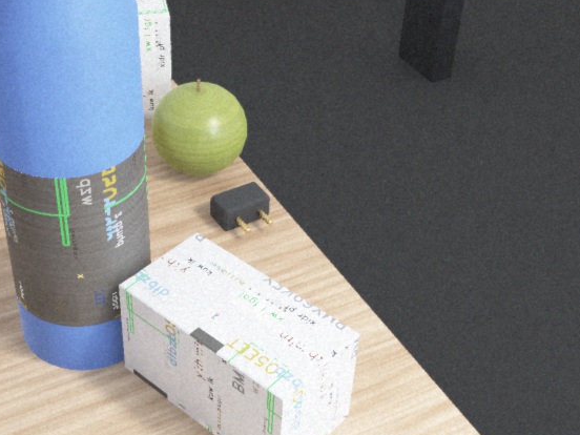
<question>For the box @ [237, 353] and the charger @ [241, 207], which is farther from the camera?</question>
<answer>The charger</answer>
<question>Tell me the distance from the camera to the point at [241, 129]. Use centimetres.</question>
<answer>76.7 cm</answer>
<question>If I'm looking through this camera, how far away is the point at [276, 267] in centimetres?</question>
<answer>71.5 cm</answer>
<question>what is the distance from camera to the point at [268, 167] minus the distance to the point at [256, 195]
Use centimetres.</question>
<answer>123.1 cm</answer>
<question>Can you see whether the point at [379, 83] or the point at [502, 241] is farther from the camera?</question>
<answer>The point at [379, 83]</answer>
<question>What is the distance between the box @ [237, 353] and the charger @ [241, 207], measured point to point in centimetres?</question>
<answer>20.3 cm</answer>
<question>What depth does the camera see the point at [304, 177] at in centimetres?</question>
<answer>195.7 cm</answer>
<question>Could you tell me how far apart the point at [276, 267] and the point at [241, 129] really are in centimetres?</question>
<answer>12.0 cm</answer>
